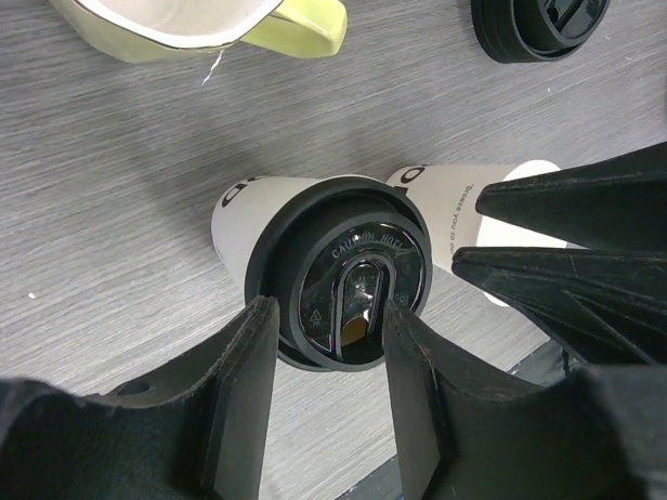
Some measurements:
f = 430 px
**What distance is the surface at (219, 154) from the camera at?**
25.7 centimetres.

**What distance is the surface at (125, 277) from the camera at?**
24.8 centimetres.

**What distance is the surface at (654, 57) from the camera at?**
46.7 centimetres.

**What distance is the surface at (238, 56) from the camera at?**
24.8 centimetres.

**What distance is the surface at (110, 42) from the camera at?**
15.9 centimetres.

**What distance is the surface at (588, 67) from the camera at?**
41.3 centimetres.

